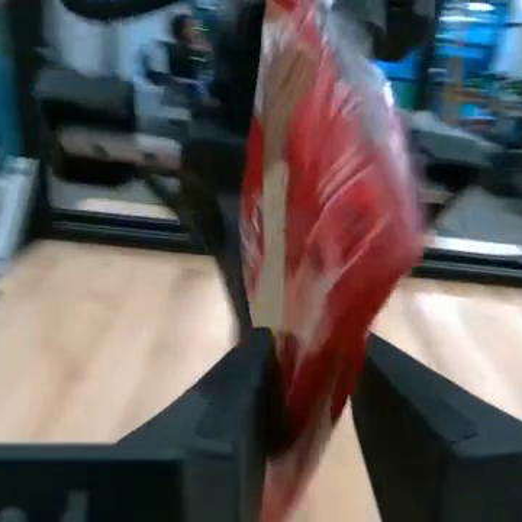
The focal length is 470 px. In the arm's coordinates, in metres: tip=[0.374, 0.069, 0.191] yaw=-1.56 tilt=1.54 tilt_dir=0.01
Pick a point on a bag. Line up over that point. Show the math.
Bag: pixel (311, 361)
Going straight down, the gripper lands at: (315, 342)
Offset right in the picture ≈ -0.003 m
Offset up in the picture ≈ -0.020 m
Picture right, in the arm's axes = (cos(yaw), sin(yaw)) = (cos(-1.56), sin(-1.56)) = (0.011, -1.000)
Picture up, in the arm's axes = (-sin(yaw), cos(yaw)) = (1.000, 0.011)
Move = offset right × picture right + offset up × picture up = -0.003 × (0.011, -1.000) + (-0.020) × (1.000, 0.011) = (-0.020, 0.003) m
Goal = tip + move = (0.374, 0.069) + (-0.020, 0.003) = (0.354, 0.072) m
Length of the move = √((-0.020)² + 0.003²) = 0.02022 m
Already lined up (within 0.02 m)? 0.02022 ≥ 0.02, so no
